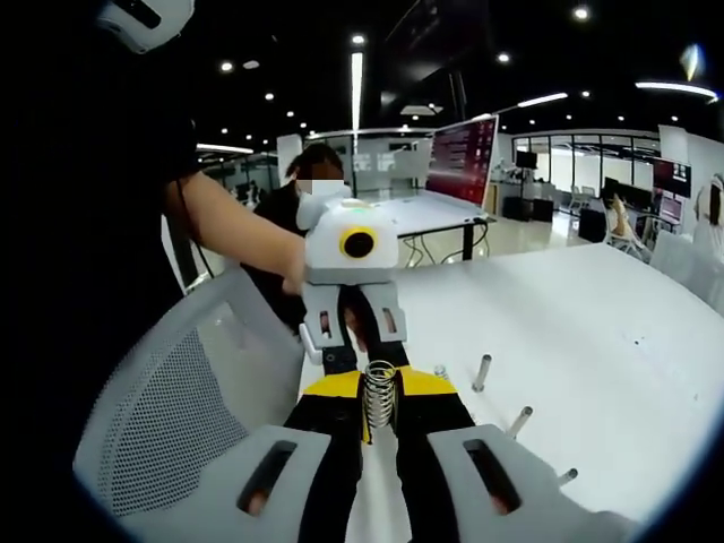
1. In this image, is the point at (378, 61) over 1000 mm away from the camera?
yes
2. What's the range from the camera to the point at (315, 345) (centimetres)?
It's roughly 16.0 cm from the lens.
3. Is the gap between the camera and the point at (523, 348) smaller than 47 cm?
yes
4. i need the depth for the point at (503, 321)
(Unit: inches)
Around 15.0 in.
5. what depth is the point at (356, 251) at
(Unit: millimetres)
About 173 mm.
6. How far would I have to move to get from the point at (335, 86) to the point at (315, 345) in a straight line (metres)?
~4.601 m
